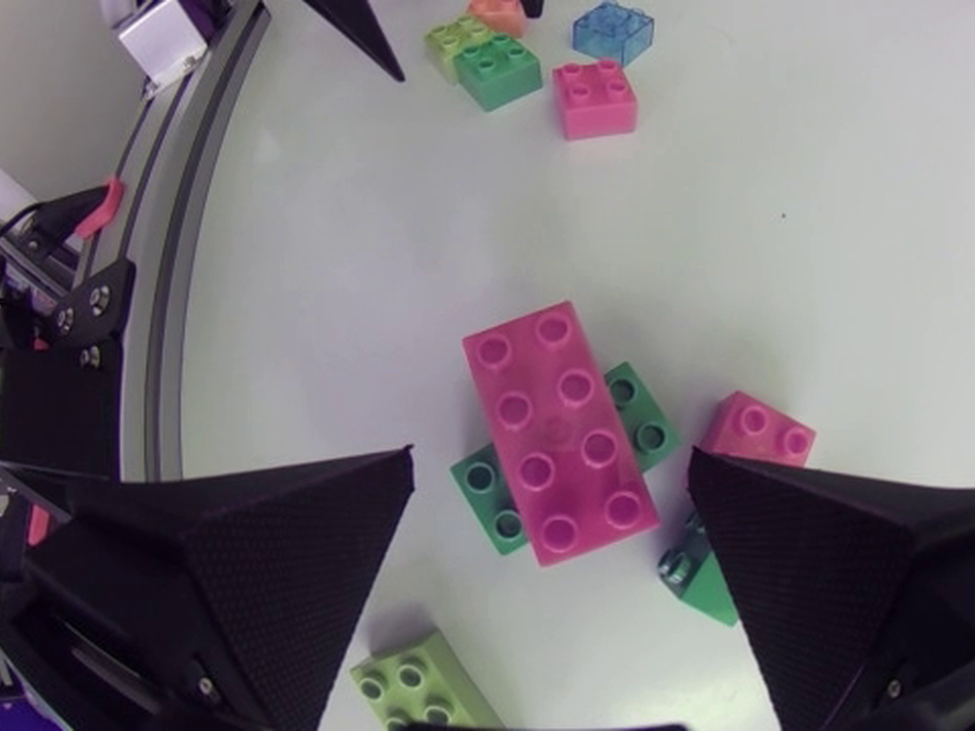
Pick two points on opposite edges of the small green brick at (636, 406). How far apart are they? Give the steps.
Physical size ≈ 3.0 cm
Edge pixels: (616, 366), (661, 457)
Apparent size = √((661 - 616)² + (457 - 366)²) = 102 px
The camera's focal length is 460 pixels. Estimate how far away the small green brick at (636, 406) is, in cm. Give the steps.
Distance = focal length · physical size / apparent size = 460 · 3.0 / 102 = 13.5 cm
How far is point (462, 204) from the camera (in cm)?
18.3
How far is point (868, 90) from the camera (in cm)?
20.4
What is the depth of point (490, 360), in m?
0.116
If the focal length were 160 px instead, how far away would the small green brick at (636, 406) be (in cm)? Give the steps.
Distance = focal length · physical size / apparent size = 160 · 3.0 / 102 = 4.7 cm
